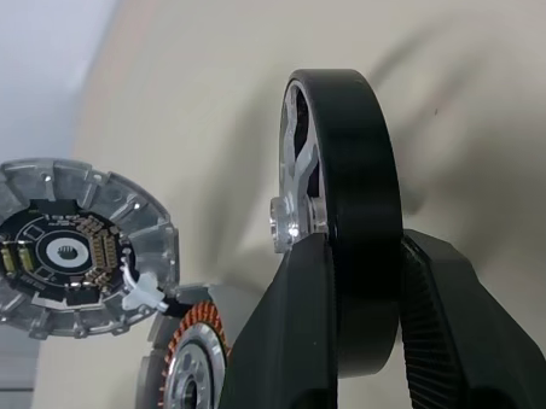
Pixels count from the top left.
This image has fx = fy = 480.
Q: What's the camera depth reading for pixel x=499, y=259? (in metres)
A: 0.109 metres
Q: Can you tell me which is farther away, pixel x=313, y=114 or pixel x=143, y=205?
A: Pixel x=143, y=205
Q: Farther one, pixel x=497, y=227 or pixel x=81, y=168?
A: Pixel x=81, y=168
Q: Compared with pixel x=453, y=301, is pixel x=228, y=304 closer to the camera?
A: No
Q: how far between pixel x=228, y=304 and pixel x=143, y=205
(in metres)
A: 0.052 metres
